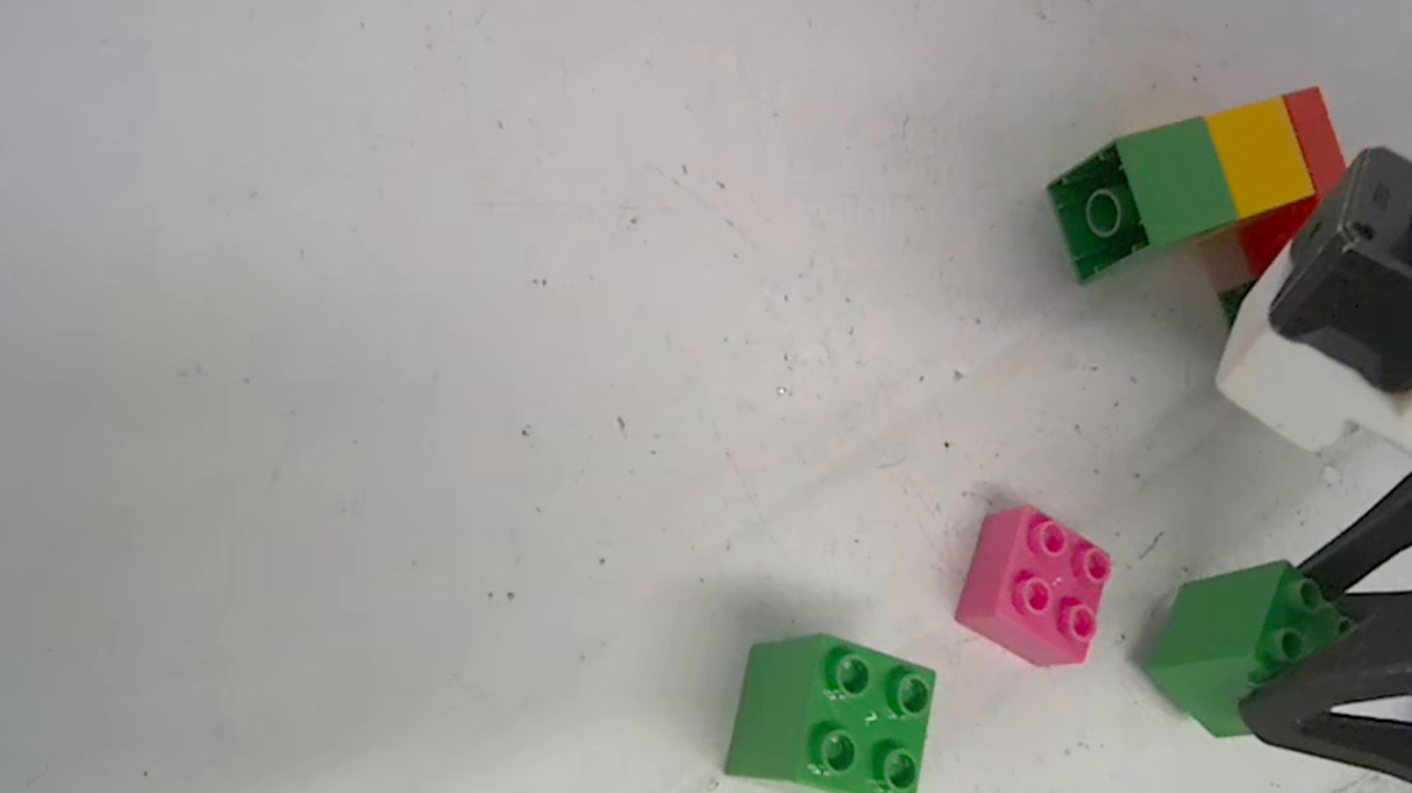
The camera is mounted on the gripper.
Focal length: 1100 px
Would a small pan to the right move the pink cube seen at (1037, 579) closer to the edge of the picture? Return JSON.
=> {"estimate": "no"}
Which half of the photo, left or right, would you crop off to keep the pink cube seen at (1037, 579)? Return JSON.
=> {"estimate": "left"}
